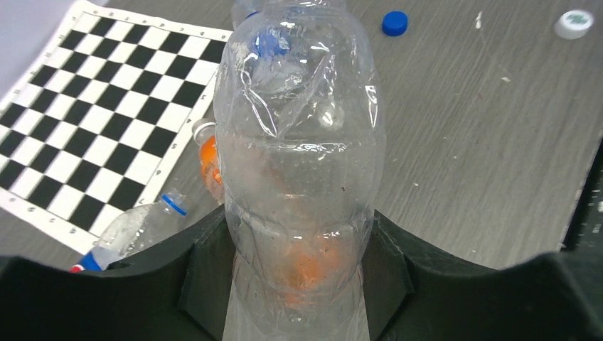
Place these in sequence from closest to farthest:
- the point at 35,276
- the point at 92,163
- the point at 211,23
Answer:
the point at 35,276 < the point at 92,163 < the point at 211,23

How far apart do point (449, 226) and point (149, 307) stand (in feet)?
0.922

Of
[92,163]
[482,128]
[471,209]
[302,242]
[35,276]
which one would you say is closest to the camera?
[35,276]

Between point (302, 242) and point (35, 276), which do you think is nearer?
point (35, 276)

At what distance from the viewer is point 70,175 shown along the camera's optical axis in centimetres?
38.4

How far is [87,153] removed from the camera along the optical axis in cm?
39.3

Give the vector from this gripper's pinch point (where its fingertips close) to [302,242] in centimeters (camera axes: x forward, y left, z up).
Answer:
(-6.0, -0.3, -0.2)

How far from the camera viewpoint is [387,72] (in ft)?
1.184

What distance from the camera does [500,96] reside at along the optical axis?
325 millimetres

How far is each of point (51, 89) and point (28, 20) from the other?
0.385 ft

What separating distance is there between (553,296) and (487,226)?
0.282 meters

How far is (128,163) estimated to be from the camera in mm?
376

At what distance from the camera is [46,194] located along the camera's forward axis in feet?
1.246

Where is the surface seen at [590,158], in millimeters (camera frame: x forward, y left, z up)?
(286, -271, 12)

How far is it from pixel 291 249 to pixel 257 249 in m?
0.011

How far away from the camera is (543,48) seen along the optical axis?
337 millimetres

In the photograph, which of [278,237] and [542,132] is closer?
[278,237]

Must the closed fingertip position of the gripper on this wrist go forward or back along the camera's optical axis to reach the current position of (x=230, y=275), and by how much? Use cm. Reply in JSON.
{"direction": "back", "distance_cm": 2.3}

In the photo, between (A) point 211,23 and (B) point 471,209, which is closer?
(B) point 471,209

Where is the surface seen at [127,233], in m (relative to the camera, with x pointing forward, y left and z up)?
(0.285, 0.162, -0.058)

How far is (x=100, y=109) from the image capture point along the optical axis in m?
0.418

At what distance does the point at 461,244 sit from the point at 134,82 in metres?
0.450

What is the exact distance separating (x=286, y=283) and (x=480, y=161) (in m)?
0.278

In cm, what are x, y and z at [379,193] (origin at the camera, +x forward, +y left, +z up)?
(30.9, -7.8, -2.2)

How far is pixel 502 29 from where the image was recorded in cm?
35.6

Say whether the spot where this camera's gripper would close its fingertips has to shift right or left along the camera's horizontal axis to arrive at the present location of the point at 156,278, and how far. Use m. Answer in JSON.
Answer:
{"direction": "left", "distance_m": 0.027}

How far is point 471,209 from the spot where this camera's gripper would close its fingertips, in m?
0.214
